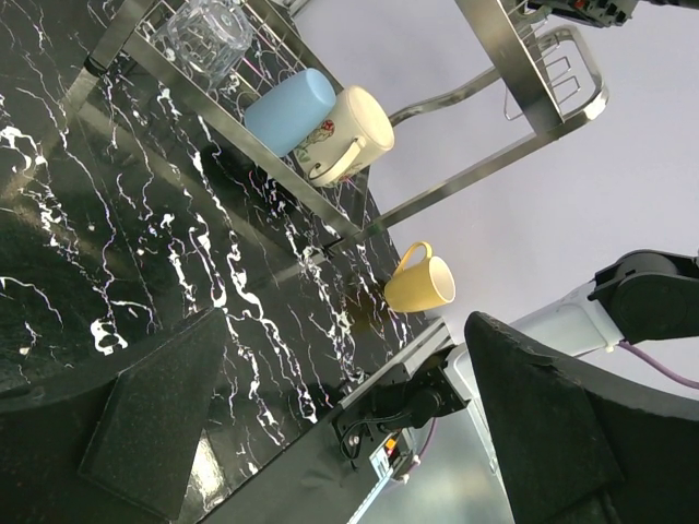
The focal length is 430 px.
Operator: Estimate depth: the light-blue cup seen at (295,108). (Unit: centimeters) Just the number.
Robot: 51.1
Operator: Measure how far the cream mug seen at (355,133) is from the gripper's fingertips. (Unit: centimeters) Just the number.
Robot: 44.7
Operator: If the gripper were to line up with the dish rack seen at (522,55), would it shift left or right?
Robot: right
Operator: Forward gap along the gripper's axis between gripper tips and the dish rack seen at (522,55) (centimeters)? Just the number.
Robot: 33.9
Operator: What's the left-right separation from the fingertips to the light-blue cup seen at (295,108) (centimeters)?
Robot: left: 6.8
